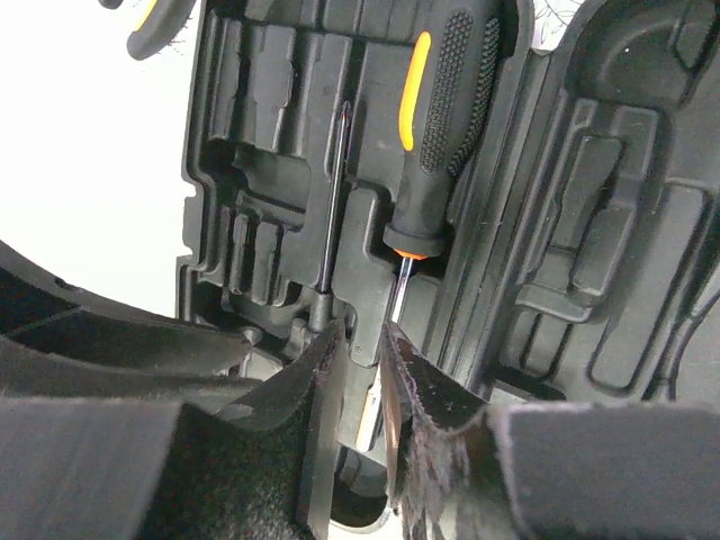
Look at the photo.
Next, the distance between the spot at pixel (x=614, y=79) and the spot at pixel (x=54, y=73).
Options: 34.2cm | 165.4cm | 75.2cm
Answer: 34.2cm
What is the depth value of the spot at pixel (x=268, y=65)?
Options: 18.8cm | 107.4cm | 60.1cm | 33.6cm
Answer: 18.8cm
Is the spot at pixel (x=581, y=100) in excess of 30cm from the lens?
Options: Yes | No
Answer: No
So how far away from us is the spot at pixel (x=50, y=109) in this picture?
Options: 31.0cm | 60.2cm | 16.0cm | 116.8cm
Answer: 31.0cm
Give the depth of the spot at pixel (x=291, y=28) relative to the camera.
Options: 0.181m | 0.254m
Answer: 0.181m
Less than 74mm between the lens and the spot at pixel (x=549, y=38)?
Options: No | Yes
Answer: No
